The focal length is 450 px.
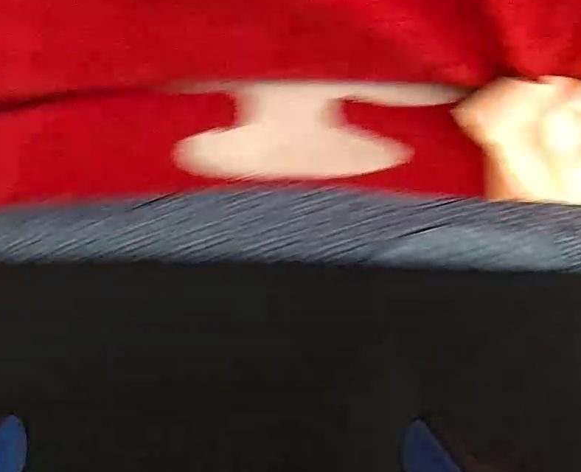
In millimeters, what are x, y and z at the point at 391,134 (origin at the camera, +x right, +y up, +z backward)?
(49, 49, -213)

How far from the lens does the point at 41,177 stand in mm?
209

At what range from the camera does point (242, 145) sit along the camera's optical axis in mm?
212

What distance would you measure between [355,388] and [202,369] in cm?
5.4

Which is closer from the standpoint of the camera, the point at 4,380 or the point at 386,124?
the point at 4,380

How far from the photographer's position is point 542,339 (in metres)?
0.153

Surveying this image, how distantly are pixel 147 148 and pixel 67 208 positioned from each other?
0.176 ft

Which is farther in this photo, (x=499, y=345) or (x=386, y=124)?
(x=386, y=124)

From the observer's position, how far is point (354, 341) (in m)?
0.156

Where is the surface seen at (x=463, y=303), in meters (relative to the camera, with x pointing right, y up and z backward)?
(0.065, -0.023, -0.161)

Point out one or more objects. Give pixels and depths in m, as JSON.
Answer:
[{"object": "dark pants", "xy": [244, 369], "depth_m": 0.153}]

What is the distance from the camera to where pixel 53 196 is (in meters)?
0.206

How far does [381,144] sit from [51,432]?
18.9 centimetres

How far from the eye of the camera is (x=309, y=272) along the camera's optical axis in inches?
6.60

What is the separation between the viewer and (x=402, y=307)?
0.161 meters

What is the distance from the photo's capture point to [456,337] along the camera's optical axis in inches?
6.11

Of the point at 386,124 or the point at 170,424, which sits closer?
the point at 170,424

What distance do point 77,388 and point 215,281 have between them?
67 mm
